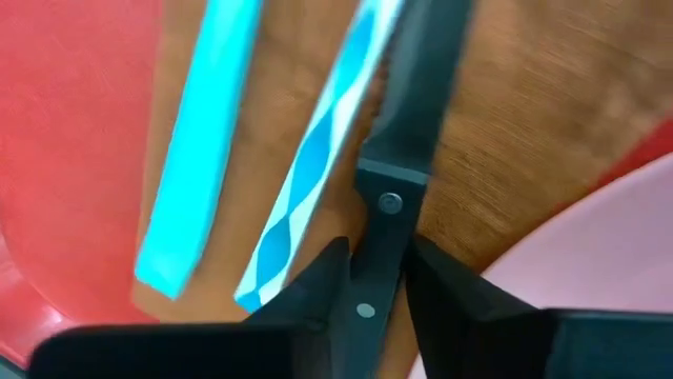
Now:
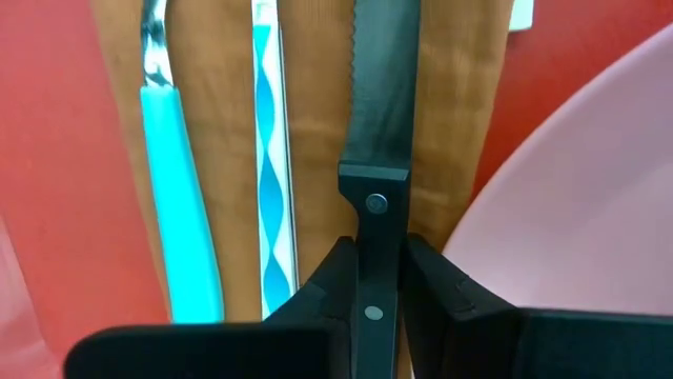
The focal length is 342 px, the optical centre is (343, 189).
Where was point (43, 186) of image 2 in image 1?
[9, 75]
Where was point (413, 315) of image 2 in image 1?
on the gripper
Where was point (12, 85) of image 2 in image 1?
out of view
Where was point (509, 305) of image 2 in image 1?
on the gripper
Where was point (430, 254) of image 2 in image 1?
on the gripper
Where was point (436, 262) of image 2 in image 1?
on the gripper
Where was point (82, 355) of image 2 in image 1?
on the gripper
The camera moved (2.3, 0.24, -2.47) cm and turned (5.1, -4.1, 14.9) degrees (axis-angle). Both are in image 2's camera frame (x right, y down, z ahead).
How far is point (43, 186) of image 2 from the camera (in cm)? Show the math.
Match in image 1: (9, 75)
Lens distortion: small
Without the rotation = (9, 75) rotated by (-5.1, 4.1, -14.9) degrees = (45, 193)
Disparity in y = 193 − 186 = 7 px, too small to triangulate
Depth ≈ 13.9 cm
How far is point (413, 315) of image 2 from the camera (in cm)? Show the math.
Match in image 1: it moves with the camera, so can't triangulate
Depth ≈ 8.0 cm
